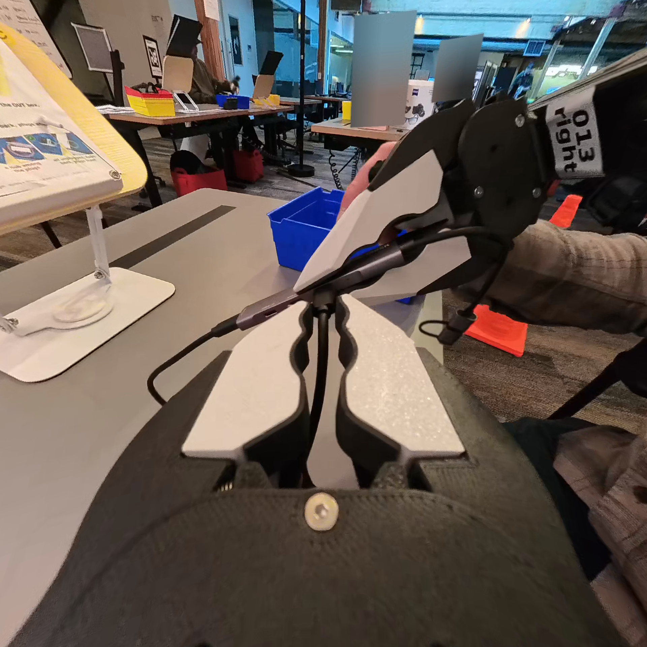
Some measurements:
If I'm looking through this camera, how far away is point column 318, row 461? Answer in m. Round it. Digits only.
0.27
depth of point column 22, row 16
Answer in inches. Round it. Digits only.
43
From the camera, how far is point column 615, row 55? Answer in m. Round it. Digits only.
4.91
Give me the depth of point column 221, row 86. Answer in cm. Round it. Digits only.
329
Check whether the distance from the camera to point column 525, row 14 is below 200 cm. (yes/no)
no
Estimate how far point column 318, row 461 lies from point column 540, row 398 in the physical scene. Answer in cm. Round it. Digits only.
133
